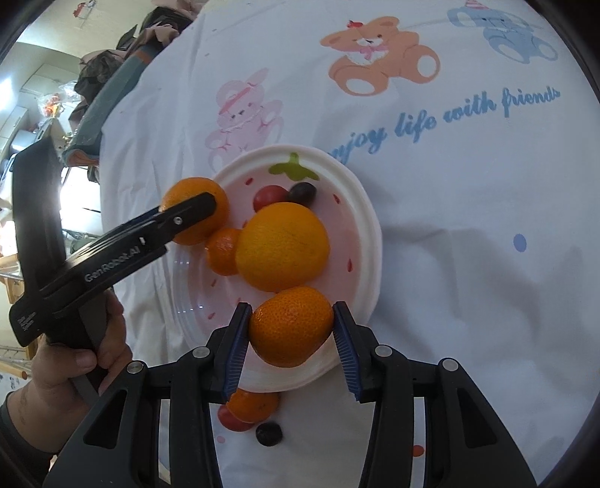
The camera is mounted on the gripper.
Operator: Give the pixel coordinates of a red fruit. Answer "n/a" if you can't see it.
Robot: (233, 420)
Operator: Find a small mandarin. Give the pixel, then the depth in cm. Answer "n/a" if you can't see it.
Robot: (222, 251), 17.4 cm
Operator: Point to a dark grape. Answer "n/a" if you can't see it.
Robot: (268, 434)
